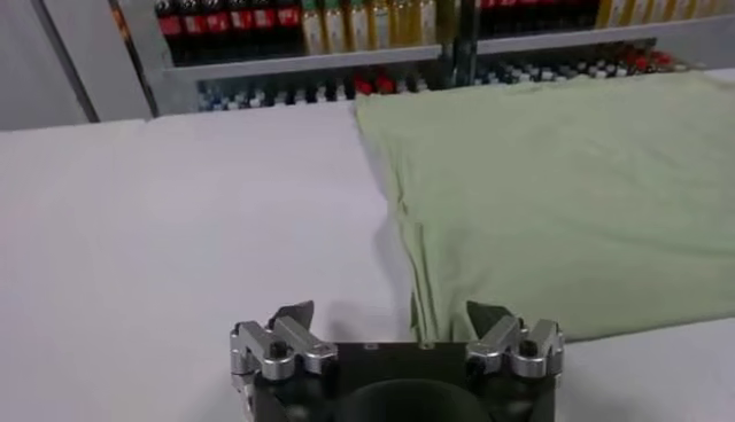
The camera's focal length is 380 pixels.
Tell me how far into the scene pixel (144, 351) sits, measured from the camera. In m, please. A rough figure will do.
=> 0.24 m
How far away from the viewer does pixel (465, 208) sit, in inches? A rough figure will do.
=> 14 in
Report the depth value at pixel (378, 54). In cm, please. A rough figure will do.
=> 120 cm
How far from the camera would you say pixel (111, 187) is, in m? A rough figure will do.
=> 0.42 m
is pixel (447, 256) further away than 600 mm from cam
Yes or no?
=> no
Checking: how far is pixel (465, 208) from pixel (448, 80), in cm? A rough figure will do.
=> 99 cm
